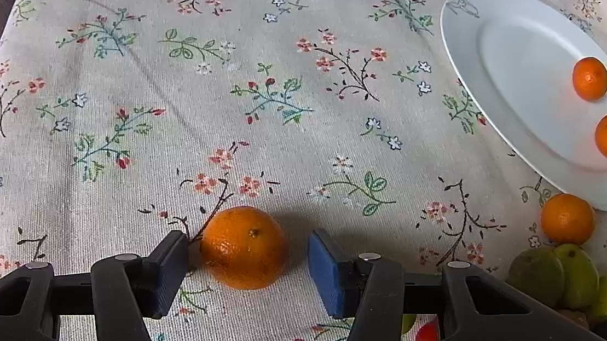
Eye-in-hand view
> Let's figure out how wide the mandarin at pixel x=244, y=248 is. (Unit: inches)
about 1.2 inches
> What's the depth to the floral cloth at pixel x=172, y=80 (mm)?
about 220 millimetres
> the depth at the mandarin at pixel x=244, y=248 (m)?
about 0.138 metres
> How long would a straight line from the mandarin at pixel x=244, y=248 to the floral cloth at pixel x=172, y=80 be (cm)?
about 11.5 centimetres
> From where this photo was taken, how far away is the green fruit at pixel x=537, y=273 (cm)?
about 13.9 centimetres
